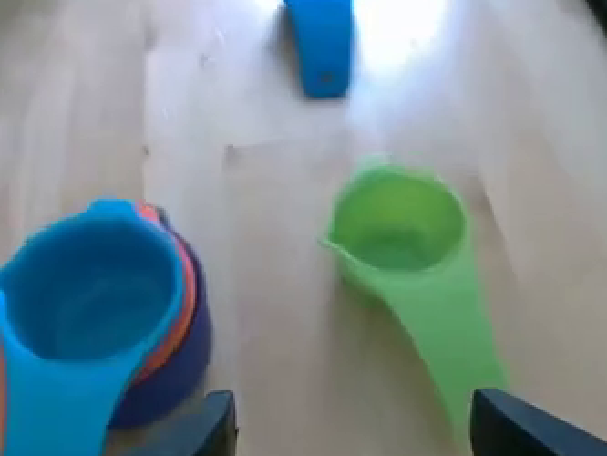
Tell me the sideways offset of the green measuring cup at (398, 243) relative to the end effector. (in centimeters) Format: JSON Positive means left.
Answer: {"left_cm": -4.2}
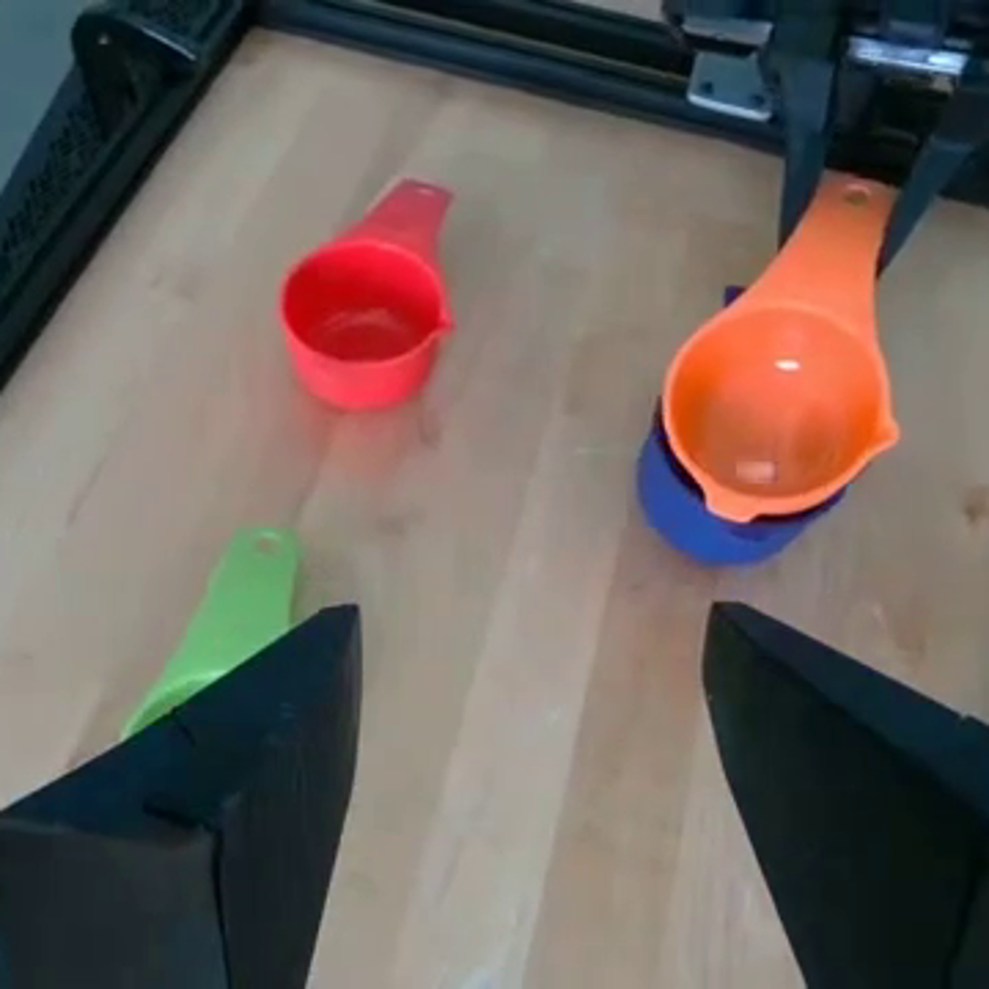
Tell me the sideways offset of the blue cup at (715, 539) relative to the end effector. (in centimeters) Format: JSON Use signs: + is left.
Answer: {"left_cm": -9.4}
